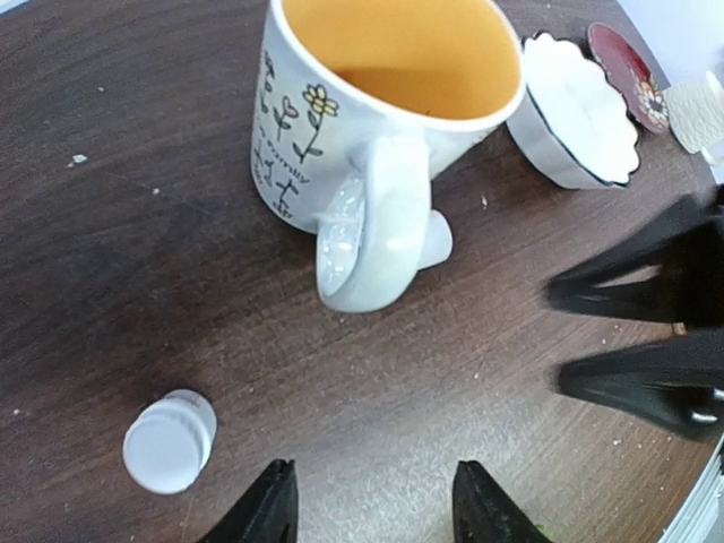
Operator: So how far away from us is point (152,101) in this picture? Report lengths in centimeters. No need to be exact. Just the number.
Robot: 18
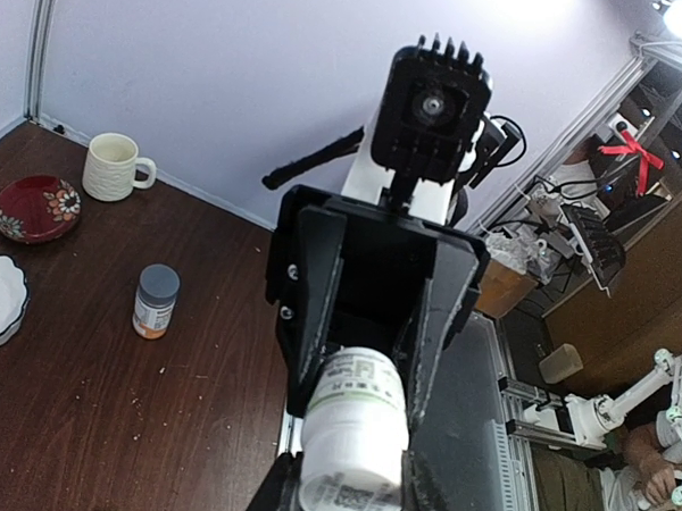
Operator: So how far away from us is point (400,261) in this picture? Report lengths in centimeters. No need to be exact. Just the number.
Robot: 16
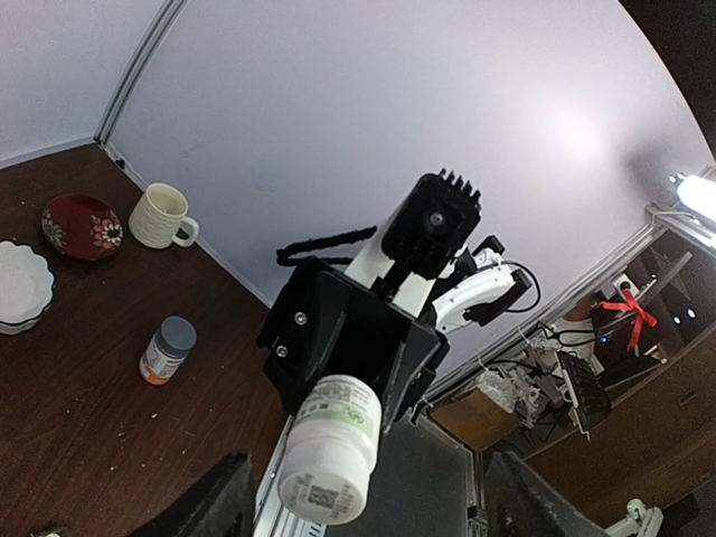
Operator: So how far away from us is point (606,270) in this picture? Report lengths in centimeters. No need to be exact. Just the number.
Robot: 68
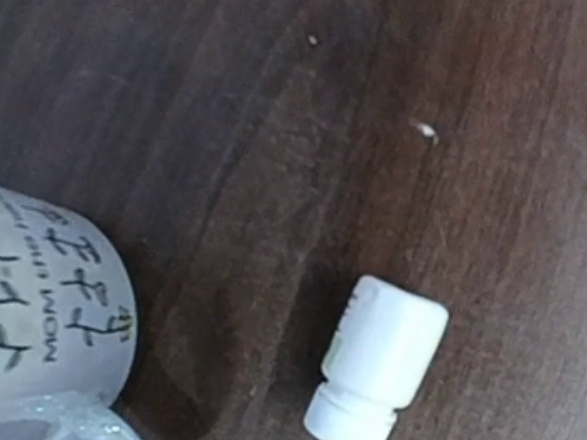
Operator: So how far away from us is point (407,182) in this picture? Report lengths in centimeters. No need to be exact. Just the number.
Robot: 19
